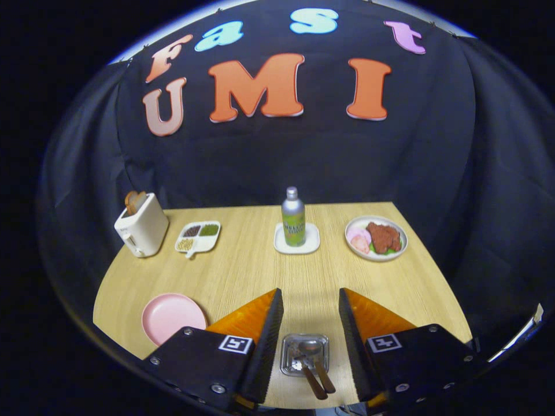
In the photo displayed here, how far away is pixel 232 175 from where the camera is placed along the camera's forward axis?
820 mm

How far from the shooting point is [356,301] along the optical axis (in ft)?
0.34

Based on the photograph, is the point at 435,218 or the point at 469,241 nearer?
the point at 469,241

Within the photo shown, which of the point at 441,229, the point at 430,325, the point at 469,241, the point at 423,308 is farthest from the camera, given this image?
the point at 441,229

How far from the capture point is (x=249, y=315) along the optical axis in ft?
0.32

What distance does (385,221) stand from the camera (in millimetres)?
564

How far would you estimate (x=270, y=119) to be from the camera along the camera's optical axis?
63.5 centimetres

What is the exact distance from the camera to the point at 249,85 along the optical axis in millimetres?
550

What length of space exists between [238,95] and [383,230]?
2.457 feet

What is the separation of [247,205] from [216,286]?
0.52 metres

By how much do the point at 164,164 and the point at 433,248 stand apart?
62.19 inches

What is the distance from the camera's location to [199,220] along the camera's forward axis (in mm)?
751

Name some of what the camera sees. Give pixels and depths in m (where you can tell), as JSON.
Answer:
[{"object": "pink plate", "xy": [173, 316], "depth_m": 0.357}, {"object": "wooden table", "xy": [260, 259], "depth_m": 0.533}, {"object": "toaster", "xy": [141, 230]}, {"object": "square metal cutlery holder", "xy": [304, 353], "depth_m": 0.250}, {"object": "metal bottle", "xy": [293, 218], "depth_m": 0.488}]

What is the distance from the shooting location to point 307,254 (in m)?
0.53

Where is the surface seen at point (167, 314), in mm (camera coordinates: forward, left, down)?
(360, 313, 309)

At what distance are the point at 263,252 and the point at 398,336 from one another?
0.52 meters

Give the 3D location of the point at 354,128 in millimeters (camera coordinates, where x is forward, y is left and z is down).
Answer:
(596, -268, -340)

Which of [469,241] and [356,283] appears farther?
[469,241]
